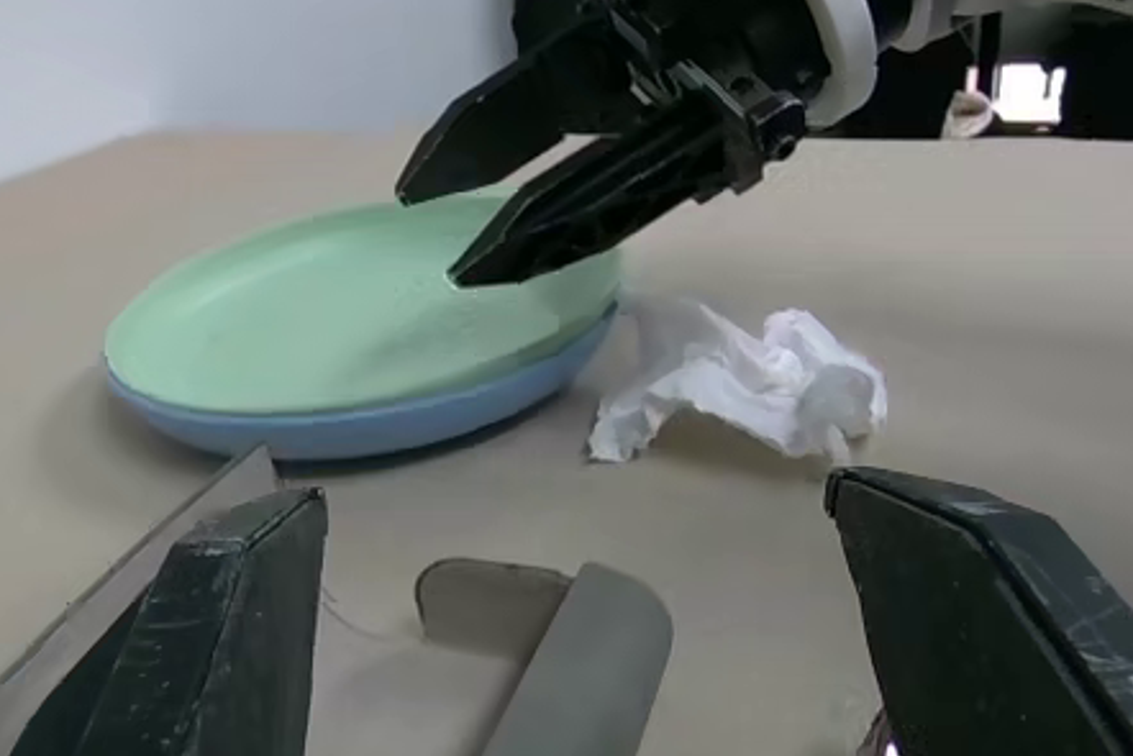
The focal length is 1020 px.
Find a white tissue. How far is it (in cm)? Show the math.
Location: (788, 385)
Opposite edges: (635, 379), (883, 381)
Apparent size = √((883 - 635)² + (381 - 379)²) = 248 px
Physical size ≈ 7.2 cm
Depth = focal length · physical size / apparent size = 1020 · 7.2 / 248 = 29.6 cm
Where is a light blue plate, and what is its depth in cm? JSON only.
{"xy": [429, 421], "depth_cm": 30.4}
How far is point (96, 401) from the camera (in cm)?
37.3
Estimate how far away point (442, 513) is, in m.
0.282
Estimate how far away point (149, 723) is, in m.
0.063
